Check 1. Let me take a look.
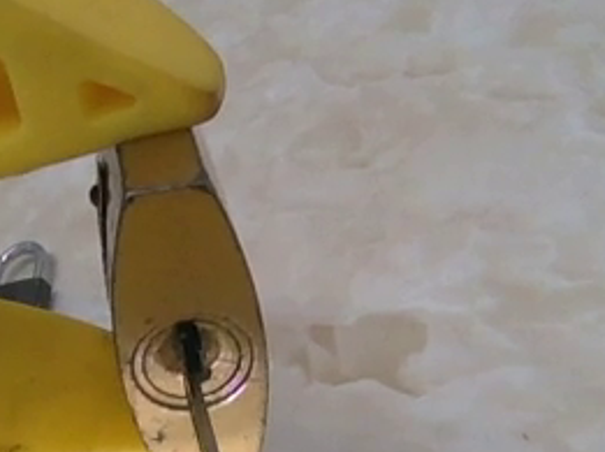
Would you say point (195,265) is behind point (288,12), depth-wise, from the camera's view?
No
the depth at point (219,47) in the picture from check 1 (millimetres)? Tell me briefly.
Somewhere near 404 mm.
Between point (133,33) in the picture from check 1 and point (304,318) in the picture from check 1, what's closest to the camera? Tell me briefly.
Point (133,33) in the picture from check 1, by the look of it.
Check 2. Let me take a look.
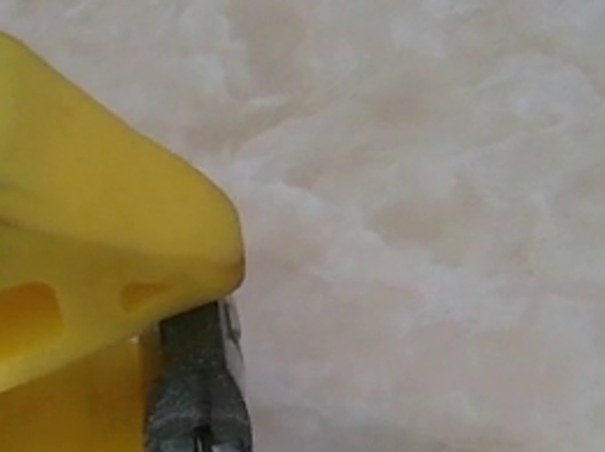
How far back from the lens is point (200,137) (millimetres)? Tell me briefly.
323 mm.
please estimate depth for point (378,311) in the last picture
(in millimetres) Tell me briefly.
The camera is 261 mm from point (378,311) in the last picture.
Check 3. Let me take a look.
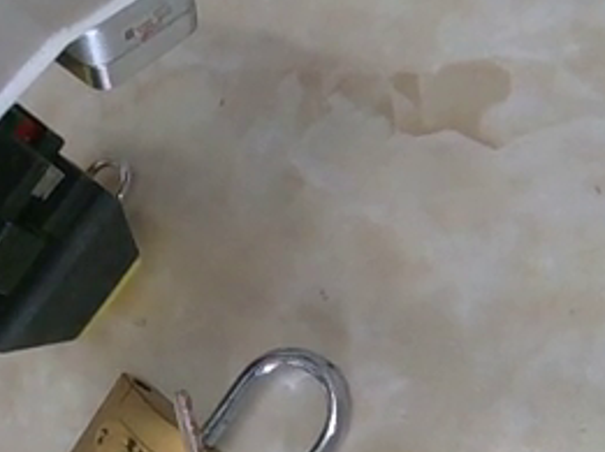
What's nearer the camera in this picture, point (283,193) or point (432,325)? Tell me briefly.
point (432,325)
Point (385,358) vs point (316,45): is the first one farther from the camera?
No
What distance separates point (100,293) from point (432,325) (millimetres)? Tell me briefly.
Somewhere around 106 mm.
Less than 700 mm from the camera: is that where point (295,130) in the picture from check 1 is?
Yes
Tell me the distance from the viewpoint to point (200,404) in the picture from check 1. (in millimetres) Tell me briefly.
Roughly 108 mm from the viewpoint.
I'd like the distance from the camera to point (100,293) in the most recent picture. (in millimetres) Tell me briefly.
Looks like 291 mm.
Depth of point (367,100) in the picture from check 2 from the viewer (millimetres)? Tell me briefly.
About 303 mm from the camera.
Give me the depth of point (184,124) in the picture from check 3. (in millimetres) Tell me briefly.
340 mm from the camera.
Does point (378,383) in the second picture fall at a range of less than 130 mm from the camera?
No
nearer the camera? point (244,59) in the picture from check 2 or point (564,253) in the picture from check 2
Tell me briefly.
Point (564,253) in the picture from check 2, by the look of it.
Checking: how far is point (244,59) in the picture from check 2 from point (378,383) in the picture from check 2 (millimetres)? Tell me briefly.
That's roughly 140 mm.
